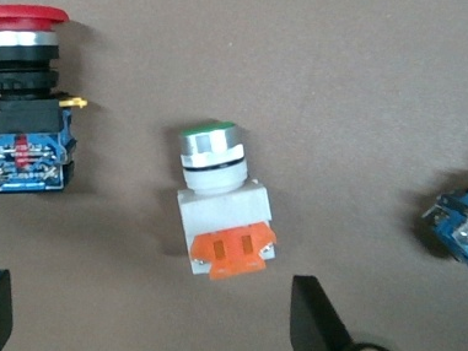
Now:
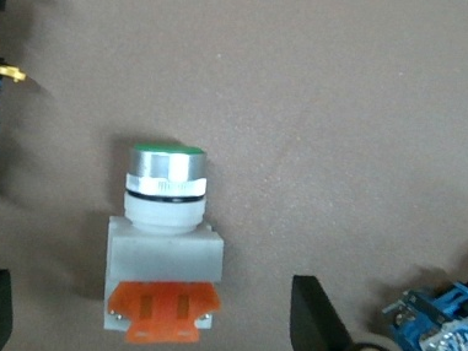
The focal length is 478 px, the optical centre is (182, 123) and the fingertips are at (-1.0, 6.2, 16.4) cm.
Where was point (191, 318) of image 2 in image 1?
[255, 251]
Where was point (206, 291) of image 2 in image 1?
[262, 229]
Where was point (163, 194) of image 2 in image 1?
[212, 164]
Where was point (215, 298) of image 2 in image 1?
[271, 233]
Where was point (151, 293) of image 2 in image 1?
[220, 239]
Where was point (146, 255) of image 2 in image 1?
[209, 212]
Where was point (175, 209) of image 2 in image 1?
[223, 173]
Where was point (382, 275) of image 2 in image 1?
[415, 187]
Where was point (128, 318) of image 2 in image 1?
[208, 261]
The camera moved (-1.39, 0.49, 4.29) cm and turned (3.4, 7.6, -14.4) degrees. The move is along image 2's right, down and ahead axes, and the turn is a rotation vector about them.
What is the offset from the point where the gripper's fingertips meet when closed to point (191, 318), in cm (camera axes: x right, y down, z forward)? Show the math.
In image 1: (255, 251)
Lens distortion: small
Without the rotation = (255, 251) rotated by (-3.4, -7.6, 14.4) degrees = (154, 287)
Disparity in x = 154 - 191 = -37 px
Pixels from centre = 154 - 182 = -28 px
Depth = (focal length × move right - pixels from centre × move ahead) / disparity = (478 × (-1.39) - (-28) × 4.29) / (-37) = (-664.42 - (-120.12)) / (-37) = -544.3 / (-37) = 14.7 cm
Right of the camera = (x - centre x) × depth / focal length = (191 - 182) × 14.7 / 478 = 0.3 cm
Down from the camera = (y - centre y) × depth / focal length = (318 - 123) × 14.7 / 478 = 6.0 cm
From the fingertips = (right, down, depth) - fingertips = (0.3, 6.0, 14.7) - (-1.0, 6.2, 16.4) = (1.3, -0.2, -1.7) cm
Would the fingertips close on that exact spot? yes
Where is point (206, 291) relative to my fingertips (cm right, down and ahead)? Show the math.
In image 1: (262, 229)
Lens distortion: small
Without the rotation = (262, 229) rotated by (-3.4, -7.6, 14.4) degrees = (167, 267)
Disparity in x = 167 - 206 = -39 px
Pixels from centre = 167 - 182 = -15 px
Depth = (focal length × move right - pixels from centre × move ahead) / disparity = (478 × (-1.39) - (-15) × 4.29) / (-39) = (-664.42 - (-64.35)) / (-39) = -600.07 / (-39) = 15.4 cm
Right of the camera = (x - centre x) × depth / focal length = (206 - 182) × 15.4 / 478 = 0.8 cm
Down from the camera = (y - centre y) × depth / focal length = (291 - 123) × 15.4 / 478 = 5.4 cm
From the fingertips = (right, down, depth) - fingertips = (0.8, 5.4, 15.4) - (-1.0, 6.2, 16.4) = (1.8, -0.8, -1.0) cm
Would the fingertips close on that exact spot? yes
